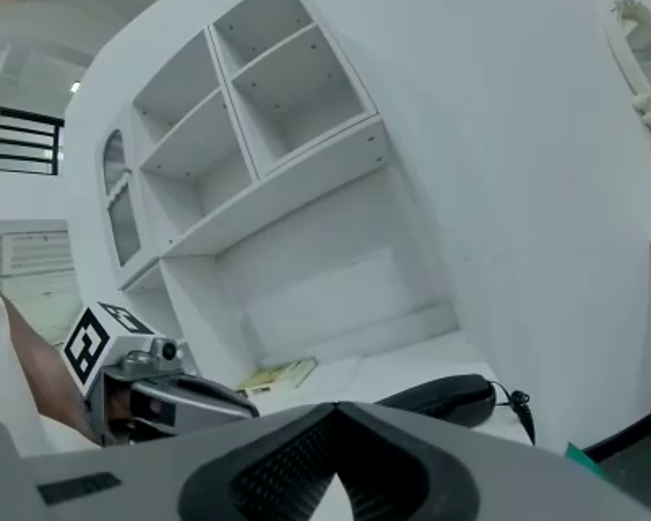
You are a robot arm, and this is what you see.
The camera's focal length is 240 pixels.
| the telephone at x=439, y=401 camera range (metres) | 0.266 |
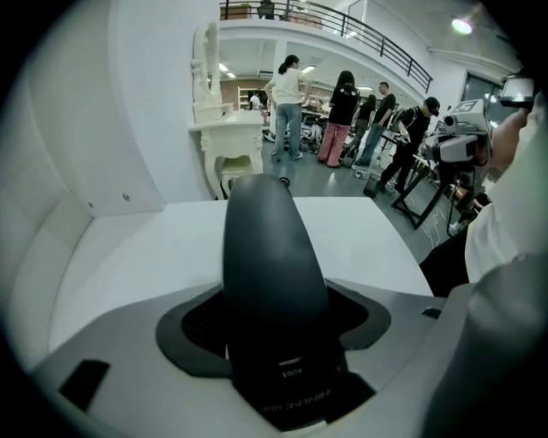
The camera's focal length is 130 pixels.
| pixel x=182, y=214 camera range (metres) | 0.165 |
